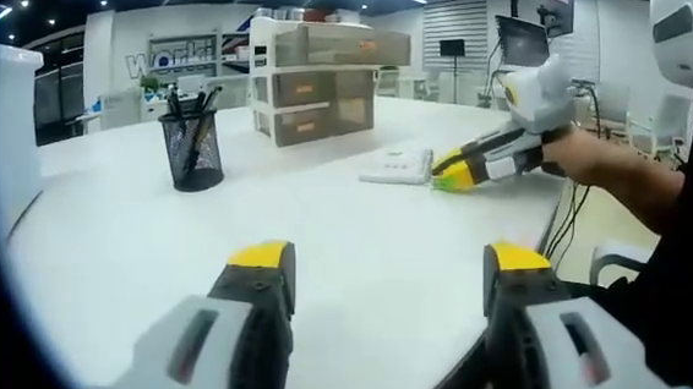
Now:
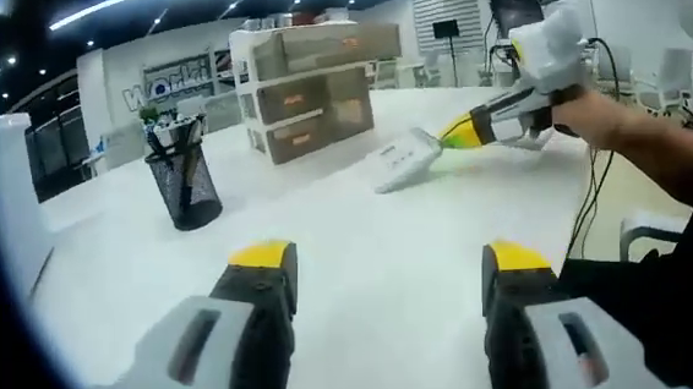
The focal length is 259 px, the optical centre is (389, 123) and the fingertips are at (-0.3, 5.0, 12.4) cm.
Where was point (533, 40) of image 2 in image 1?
[528, 85]
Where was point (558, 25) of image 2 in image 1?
[554, 72]
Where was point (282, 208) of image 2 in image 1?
[283, 188]
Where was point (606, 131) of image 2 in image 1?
[589, 166]
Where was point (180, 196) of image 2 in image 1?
[186, 159]
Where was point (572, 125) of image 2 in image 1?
[560, 161]
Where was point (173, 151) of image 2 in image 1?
[189, 114]
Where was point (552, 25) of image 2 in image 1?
[548, 71]
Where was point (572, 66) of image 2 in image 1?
[563, 110]
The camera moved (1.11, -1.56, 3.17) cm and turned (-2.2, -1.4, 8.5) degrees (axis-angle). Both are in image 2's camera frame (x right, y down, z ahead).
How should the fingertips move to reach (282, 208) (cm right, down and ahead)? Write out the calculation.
Match in image 1: (283, 188)
Lens distortion: too large to triangulate
Depth ≈ 27.1 cm
Right of the camera ≈ -12.5 cm
Down from the camera ≈ 9.9 cm
From the fingertips = (right, down, depth) − fingertips = (-12.5, 9.9, 27.1) − (-0.3, 5.0, 12.4) = (-12.2, 4.9, 14.7) cm
Between the fingers? no
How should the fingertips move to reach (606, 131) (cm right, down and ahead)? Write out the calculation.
Match in image 1: (589, 166)
Lens distortion: too large to triangulate
Depth ≈ 19.7 cm
Right of the camera ≈ 22.5 cm
Down from the camera ≈ 0.8 cm
From the fingertips = (right, down, depth) − fingertips = (22.5, 0.8, 19.7) − (-0.3, 5.0, 12.4) = (22.8, -4.2, 7.3) cm
Between the fingers? no
